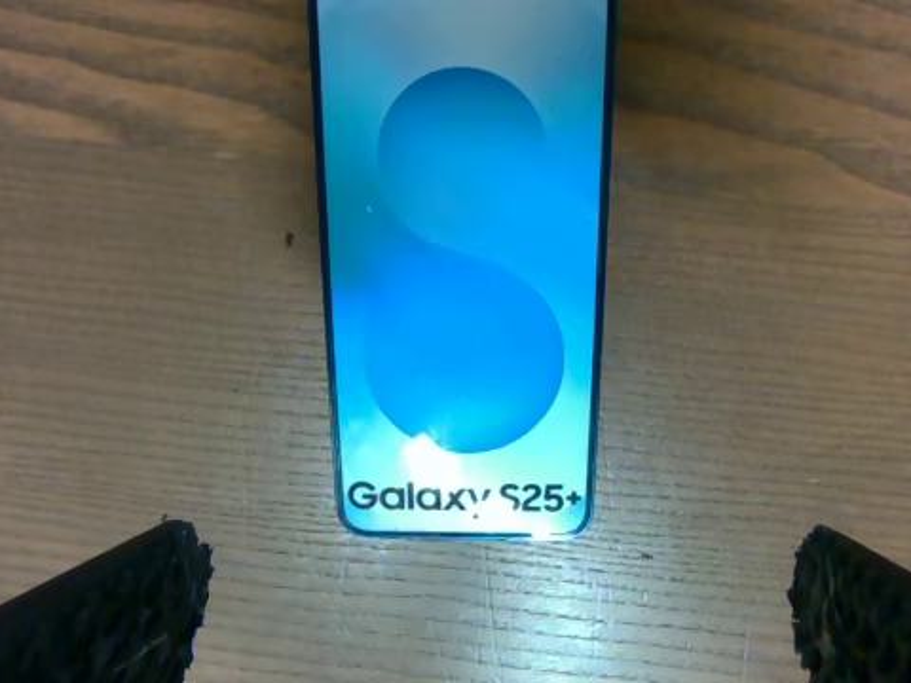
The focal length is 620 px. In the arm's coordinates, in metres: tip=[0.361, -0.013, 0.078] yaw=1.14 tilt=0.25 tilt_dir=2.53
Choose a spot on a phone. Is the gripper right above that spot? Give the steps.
Phone: at (460, 84)
Going straight down, the gripper lands at: (489, 406)
Error right in the picture: about -0.008 m
Error up in the picture: about 0.083 m
Picture right, in the arm's axes = (cos(yaw), sin(yaw)) = (cos(1.14), sin(1.14)) = (0.418, 0.909)
Picture up, in the arm's axes = (-sin(yaw), cos(yaw)) = (-0.909, 0.418)
Move = error right * picture right + error up * picture up = -0.008 * (0.418, 0.909) + 0.083 * (-0.909, 0.418) = (-0.079, 0.027) m
New position = tip + move = (0.361, -0.013) + (-0.079, 0.027) = (0.282, 0.014) m
Distance to move = sqrt((-0.079)^2 + 0.027^2) = 0.083 m
Lined up (within 0.02 m)? 0.083 >= 0.02, so no
